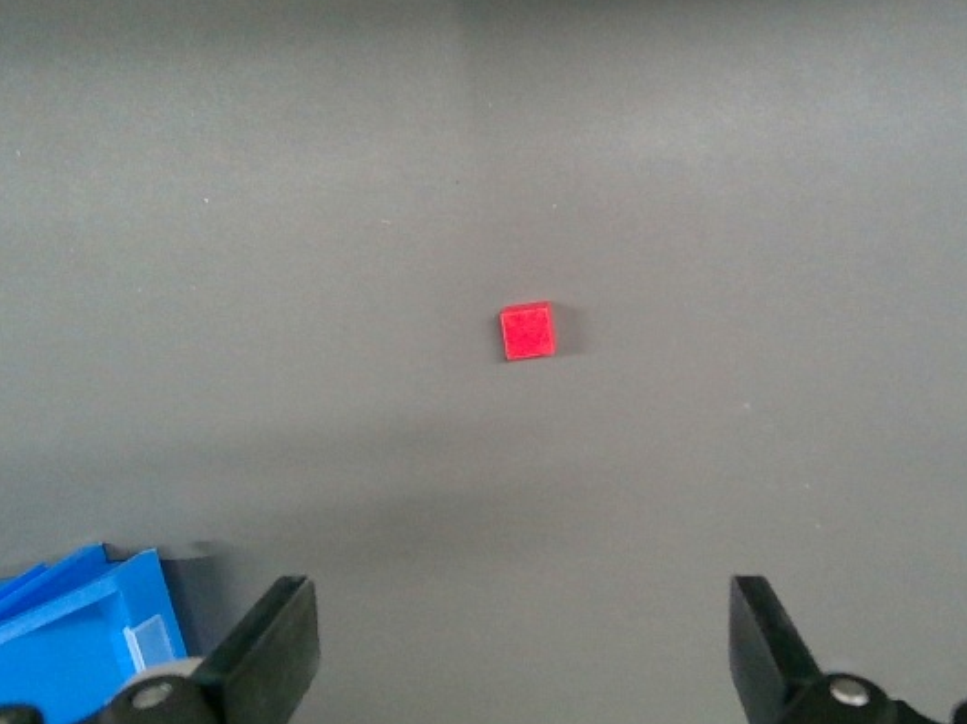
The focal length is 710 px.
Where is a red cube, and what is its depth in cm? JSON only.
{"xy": [528, 323], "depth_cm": 55.3}
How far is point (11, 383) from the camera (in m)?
0.581
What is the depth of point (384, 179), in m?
0.544
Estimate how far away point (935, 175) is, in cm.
53.5
